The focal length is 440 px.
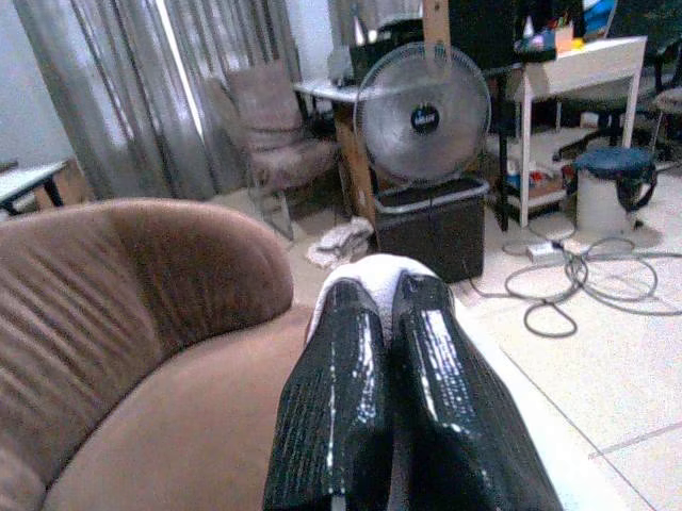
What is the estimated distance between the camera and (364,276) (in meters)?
0.090

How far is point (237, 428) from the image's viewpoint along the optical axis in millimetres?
669

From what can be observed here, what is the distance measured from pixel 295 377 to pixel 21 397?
813 mm

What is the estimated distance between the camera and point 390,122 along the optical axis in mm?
1422

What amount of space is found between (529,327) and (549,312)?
102 millimetres

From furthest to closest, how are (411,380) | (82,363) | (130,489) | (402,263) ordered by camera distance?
(82,363) → (130,489) → (402,263) → (411,380)

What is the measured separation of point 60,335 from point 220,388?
29.1 cm

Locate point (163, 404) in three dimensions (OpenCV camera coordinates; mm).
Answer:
(-319, 264, 774)

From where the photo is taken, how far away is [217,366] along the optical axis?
33.16 inches

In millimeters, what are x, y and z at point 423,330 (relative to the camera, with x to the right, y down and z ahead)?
(13, 12, 72)

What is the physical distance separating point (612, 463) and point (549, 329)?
0.448 m

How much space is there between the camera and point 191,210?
3.003 ft

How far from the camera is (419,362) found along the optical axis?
0.218ft

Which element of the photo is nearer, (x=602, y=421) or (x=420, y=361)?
(x=420, y=361)

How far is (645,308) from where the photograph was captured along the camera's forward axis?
1.314 meters

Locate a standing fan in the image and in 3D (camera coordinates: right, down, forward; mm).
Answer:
[421,116], at (251, -445, 1394)

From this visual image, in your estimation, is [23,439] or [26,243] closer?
[23,439]

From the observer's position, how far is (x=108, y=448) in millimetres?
704
